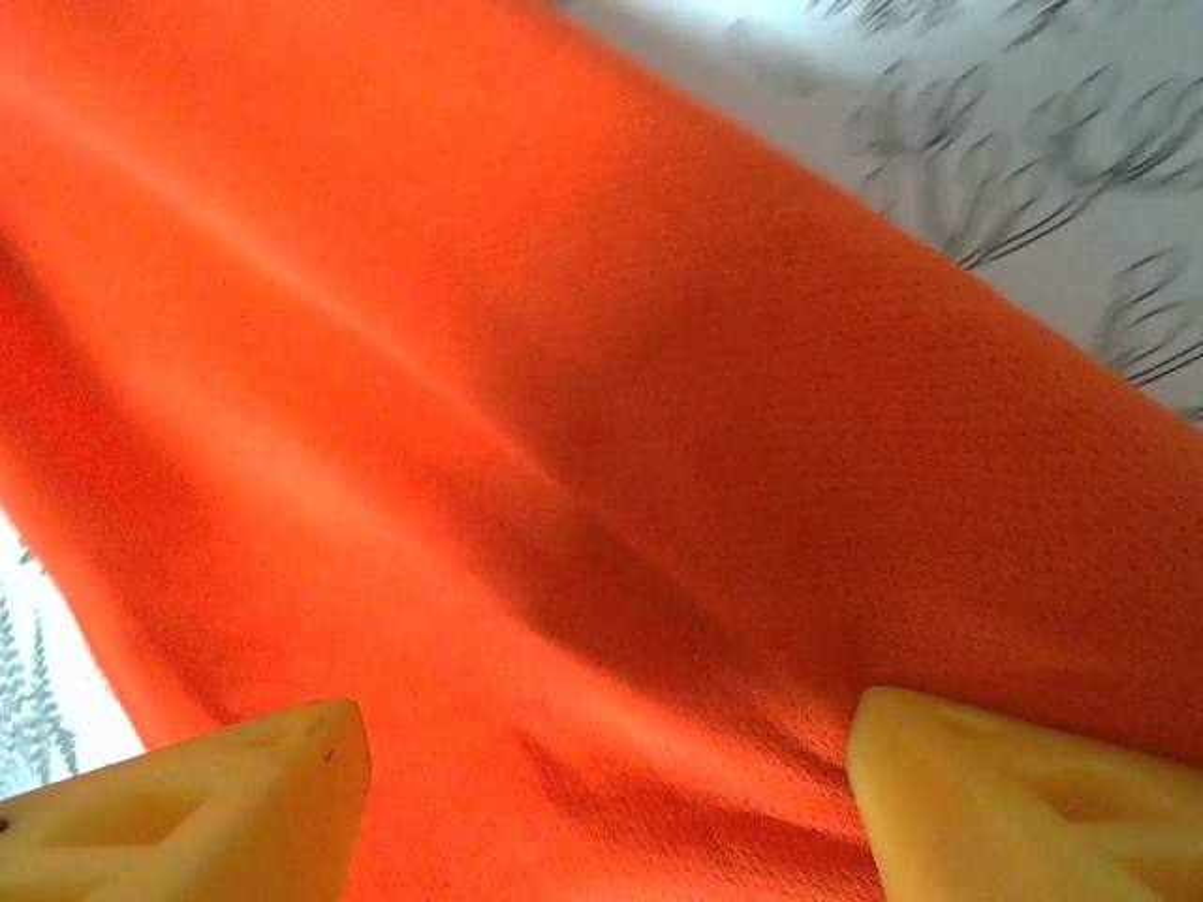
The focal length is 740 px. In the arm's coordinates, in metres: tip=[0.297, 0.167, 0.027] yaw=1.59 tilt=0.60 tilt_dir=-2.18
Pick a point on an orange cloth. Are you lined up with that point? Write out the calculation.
Orange cloth: pixel (457, 389)
Where the gripper would land if lowered straight down: (654, 696)
Gap right in the picture ≈ -0.031 m
Gap up in the picture ≈ 0.043 m
Picture right, in the arm's axes = (cos(yaw), sin(yaw)) = (cos(1.59), sin(1.59)) = (-0.019, 1.000)
Picture up, in the arm's axes = (-sin(yaw), cos(yaw)) = (-1.000, -0.019)
Move = gap right × picture right + gap up × picture up = -0.031 × (-0.019, 1.000) + 0.043 × (-1.000, -0.019) = (-0.042, -0.032) m
New position = tip + move = (0.297, 0.167) + (-0.042, -0.032) = (0.255, 0.135) m
Length of the move = √((-0.042)² + (-0.032)²) = 0.053 m
Lined up (within 0.02 m)? 0.053 ≥ 0.02, so no
